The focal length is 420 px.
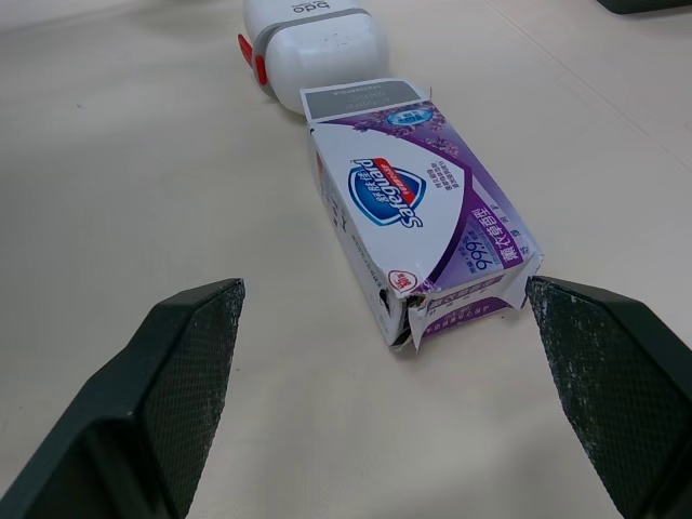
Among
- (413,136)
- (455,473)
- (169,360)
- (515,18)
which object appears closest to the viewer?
(169,360)

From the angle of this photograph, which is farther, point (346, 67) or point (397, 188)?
point (346, 67)

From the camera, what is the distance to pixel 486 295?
5.74 inches

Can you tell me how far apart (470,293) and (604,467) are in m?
0.072

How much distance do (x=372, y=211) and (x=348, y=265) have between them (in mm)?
36

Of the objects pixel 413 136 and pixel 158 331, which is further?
pixel 413 136

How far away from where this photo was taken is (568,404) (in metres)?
0.086

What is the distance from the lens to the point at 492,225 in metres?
0.148

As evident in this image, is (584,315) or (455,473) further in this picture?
(455,473)

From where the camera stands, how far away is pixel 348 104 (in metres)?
0.200

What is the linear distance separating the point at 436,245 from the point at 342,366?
0.180ft

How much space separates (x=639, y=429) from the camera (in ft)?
0.214

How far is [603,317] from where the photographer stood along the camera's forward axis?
2.88 inches

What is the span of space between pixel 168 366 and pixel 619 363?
0.237 feet

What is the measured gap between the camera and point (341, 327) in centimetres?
16.5

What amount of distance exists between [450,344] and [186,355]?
11.3cm

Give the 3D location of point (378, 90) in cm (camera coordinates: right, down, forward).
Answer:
(1.5, -8.5, 21.0)

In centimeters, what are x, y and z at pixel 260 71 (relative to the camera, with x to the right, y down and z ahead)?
(-4.9, -10.5, 23.4)

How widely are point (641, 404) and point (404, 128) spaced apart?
147 mm

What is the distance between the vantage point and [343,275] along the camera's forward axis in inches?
7.07

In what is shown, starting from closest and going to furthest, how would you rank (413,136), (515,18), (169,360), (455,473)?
(169,360) < (455,473) < (413,136) < (515,18)

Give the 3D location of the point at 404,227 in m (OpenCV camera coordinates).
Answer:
(0.020, -0.012, 0.147)

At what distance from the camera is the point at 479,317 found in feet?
0.547
